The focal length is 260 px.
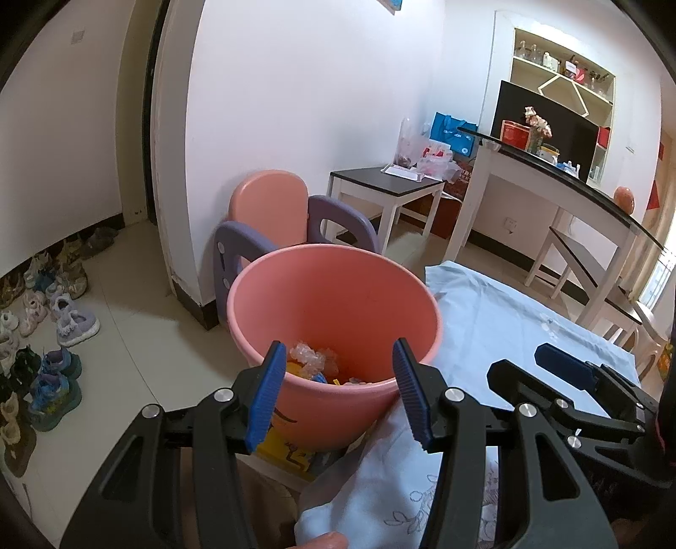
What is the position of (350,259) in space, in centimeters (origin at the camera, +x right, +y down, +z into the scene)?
(1.5, -2.6, 35.3)

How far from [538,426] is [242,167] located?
0.781m

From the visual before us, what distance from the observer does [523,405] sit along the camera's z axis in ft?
0.209

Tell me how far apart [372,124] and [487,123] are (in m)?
1.008

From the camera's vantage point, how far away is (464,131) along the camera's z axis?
54.0cm

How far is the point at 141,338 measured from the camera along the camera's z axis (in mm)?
701

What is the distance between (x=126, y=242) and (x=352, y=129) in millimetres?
1379

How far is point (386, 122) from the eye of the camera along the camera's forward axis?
1.206m

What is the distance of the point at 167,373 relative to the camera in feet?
2.092

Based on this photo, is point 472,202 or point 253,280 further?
point 472,202

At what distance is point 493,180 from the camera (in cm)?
156.0

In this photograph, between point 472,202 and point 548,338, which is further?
point 472,202

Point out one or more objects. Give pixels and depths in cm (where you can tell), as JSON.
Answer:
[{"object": "taller white table", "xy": [570, 186]}, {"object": "pink plastic bin", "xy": [338, 295], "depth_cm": 37.0}, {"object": "light blue cloth", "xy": [507, 330], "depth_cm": 31.1}, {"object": "low dark-topped side table", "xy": [389, 181], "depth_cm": 107.8}]

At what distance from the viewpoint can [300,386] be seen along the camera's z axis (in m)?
0.176

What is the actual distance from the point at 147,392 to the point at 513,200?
2285 mm

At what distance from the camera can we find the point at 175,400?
0.578m

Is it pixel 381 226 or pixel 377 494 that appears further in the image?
pixel 381 226

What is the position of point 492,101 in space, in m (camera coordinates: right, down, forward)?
(1.106, -1.272, 1.295)
